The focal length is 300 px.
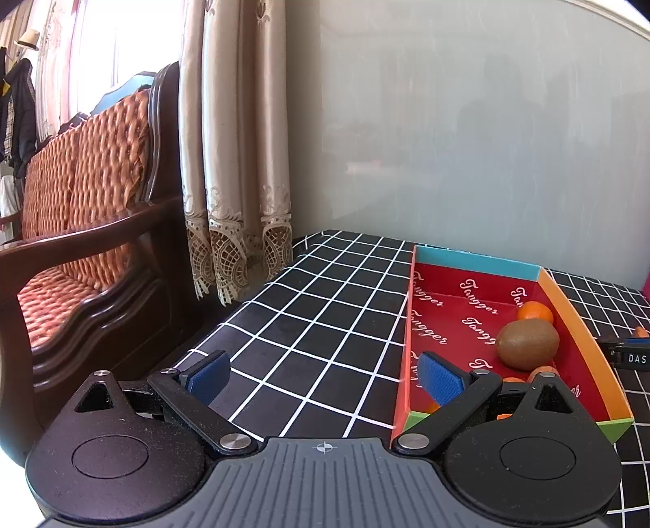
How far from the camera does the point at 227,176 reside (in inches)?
19.35

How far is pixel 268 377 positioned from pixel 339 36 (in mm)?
581

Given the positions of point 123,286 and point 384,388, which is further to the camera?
point 123,286

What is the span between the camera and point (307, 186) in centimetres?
59.7

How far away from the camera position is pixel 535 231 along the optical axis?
448 millimetres

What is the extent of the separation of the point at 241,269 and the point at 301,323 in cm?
30.1

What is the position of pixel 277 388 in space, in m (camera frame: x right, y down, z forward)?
(-0.037, 0.084, 0.225)

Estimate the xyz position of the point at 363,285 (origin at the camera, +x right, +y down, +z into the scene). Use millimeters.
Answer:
(48, 7, 373)

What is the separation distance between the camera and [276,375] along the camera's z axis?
0.24m

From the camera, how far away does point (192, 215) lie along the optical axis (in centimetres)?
51.7

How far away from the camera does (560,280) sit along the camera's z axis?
0.39 meters

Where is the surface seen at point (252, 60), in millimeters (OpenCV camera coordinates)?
(-133, -404, 440)

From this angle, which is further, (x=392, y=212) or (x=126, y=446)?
(x=392, y=212)

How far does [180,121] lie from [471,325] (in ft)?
1.81

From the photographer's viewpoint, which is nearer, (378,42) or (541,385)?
(541,385)

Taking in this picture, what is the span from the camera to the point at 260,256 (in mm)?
611

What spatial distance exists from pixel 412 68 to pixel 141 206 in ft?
1.90

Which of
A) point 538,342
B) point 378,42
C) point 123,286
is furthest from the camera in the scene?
point 123,286

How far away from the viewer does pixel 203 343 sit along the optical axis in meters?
0.27

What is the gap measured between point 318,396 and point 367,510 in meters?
0.18

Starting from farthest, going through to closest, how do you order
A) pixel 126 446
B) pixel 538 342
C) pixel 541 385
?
pixel 538 342, pixel 541 385, pixel 126 446

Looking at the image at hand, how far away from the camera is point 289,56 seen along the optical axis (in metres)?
0.49

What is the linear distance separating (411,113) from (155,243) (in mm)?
558
